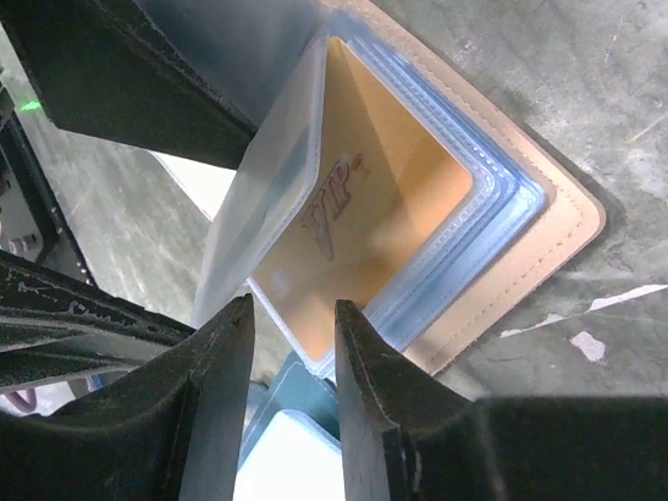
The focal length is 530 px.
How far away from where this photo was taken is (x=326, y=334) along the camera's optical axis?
0.16m

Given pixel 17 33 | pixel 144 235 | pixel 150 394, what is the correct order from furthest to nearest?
pixel 144 235 → pixel 17 33 → pixel 150 394

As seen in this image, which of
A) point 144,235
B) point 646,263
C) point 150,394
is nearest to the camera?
point 150,394

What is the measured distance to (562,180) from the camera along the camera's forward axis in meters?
0.12

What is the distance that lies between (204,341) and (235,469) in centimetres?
3.3

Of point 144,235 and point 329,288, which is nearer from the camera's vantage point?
point 329,288

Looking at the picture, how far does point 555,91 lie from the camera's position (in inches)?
4.51

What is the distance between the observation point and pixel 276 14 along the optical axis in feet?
0.49

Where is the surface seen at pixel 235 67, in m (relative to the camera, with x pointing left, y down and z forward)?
(0.030, -0.055, 0.158)

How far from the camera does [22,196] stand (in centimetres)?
32.4

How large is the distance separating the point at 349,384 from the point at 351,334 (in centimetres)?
2.1

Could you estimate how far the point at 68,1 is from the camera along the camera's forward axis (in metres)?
0.13

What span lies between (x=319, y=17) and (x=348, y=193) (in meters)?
0.05

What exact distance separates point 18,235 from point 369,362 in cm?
33.5

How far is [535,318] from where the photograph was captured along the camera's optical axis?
13.4 centimetres

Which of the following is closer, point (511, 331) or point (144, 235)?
point (511, 331)

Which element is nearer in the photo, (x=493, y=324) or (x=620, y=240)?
(x=620, y=240)

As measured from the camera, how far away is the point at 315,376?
0.586 ft

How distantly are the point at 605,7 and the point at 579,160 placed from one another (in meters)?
0.03

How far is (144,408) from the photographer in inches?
2.82

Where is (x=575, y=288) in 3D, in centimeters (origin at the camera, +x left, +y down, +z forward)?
(-5.6, 0.9, 12.5)

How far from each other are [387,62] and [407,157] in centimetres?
2.4

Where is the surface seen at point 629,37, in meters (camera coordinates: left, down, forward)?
(-0.057, -0.041, 0.103)
